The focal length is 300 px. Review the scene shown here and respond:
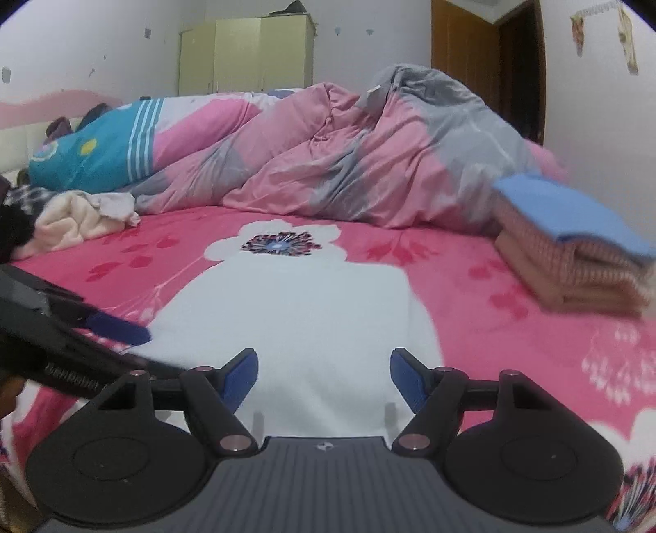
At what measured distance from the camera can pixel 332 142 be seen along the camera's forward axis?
0.720 meters

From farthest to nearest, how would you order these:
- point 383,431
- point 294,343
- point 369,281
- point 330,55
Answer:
point 330,55, point 369,281, point 294,343, point 383,431

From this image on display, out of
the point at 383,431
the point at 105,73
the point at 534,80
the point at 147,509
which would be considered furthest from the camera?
the point at 534,80

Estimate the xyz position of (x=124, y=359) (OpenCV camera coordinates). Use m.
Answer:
(-0.101, 0.039, 0.127)

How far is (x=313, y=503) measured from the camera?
0.040m

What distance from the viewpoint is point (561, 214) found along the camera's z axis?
12.60 inches

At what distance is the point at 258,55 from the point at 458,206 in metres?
2.095

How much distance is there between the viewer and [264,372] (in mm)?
192

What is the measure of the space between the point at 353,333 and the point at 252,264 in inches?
6.45

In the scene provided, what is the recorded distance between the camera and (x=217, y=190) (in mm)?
715

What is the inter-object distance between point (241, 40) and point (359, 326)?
8.024 ft

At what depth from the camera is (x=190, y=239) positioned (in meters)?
0.548

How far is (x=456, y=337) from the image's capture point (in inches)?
11.25

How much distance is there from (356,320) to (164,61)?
2544mm

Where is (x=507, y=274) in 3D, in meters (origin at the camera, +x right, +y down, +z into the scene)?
(0.296, -0.012, 0.436)

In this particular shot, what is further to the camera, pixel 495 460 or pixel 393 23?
pixel 393 23

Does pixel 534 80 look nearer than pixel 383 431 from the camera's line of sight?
No

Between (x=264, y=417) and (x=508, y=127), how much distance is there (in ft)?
2.639

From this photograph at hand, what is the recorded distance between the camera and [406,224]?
60.0 centimetres

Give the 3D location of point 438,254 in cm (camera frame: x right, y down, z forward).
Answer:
(19.3, -4.7, 50.0)

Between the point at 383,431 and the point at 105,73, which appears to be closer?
the point at 383,431

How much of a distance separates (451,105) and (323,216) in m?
0.499

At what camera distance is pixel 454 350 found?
0.869 ft
